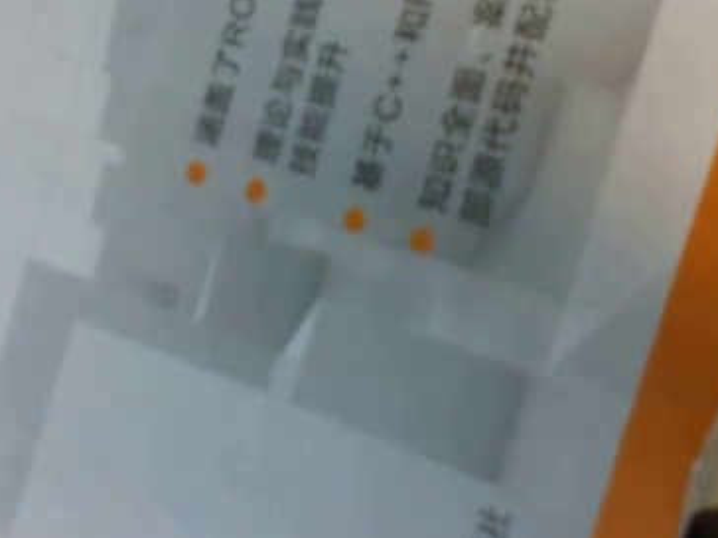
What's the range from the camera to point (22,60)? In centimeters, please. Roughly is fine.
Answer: 17
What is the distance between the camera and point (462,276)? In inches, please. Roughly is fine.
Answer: 6
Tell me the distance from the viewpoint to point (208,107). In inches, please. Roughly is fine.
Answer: 6
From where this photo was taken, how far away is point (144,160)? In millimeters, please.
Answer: 159
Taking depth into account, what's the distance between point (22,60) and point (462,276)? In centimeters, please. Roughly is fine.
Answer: 7
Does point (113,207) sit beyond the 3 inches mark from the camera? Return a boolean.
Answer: true
